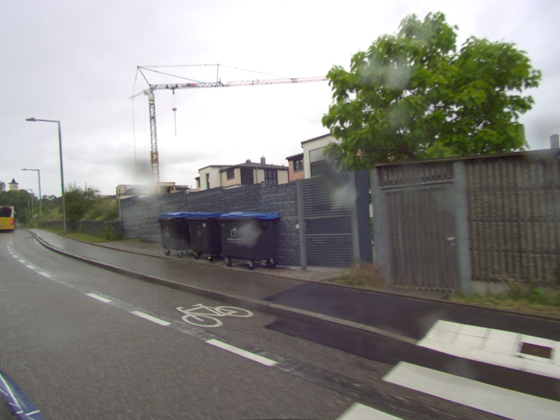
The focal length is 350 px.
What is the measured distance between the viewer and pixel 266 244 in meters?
8.24

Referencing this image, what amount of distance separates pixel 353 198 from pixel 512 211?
284 centimetres

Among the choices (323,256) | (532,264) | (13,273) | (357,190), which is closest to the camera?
(532,264)

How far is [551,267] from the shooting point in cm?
552

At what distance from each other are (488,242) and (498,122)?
17.3 feet

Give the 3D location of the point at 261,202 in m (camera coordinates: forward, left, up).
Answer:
(9.30, 0.50, 0.20)

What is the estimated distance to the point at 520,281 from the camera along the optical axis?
564cm

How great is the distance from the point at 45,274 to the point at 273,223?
6.59 m

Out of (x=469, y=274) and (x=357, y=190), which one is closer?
(x=469, y=274)

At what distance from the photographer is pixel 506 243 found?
5.88 metres

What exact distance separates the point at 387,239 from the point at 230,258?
3.72m

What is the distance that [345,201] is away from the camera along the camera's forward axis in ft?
25.0

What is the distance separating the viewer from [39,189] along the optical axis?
162 ft

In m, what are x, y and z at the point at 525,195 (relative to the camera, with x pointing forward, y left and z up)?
(5.73, -4.04, 0.22)

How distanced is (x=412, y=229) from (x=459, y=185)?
3.77 ft

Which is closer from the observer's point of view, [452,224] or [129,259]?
[452,224]

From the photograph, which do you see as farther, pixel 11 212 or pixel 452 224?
pixel 11 212

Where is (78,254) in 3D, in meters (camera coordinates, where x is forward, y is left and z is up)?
(13.78, 7.93, -1.73)

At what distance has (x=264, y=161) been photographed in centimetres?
4840

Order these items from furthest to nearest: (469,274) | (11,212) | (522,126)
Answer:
(11,212), (522,126), (469,274)

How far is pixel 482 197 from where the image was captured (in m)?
6.04

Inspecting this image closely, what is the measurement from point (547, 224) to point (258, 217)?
225 inches

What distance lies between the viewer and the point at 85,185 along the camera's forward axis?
29177 millimetres
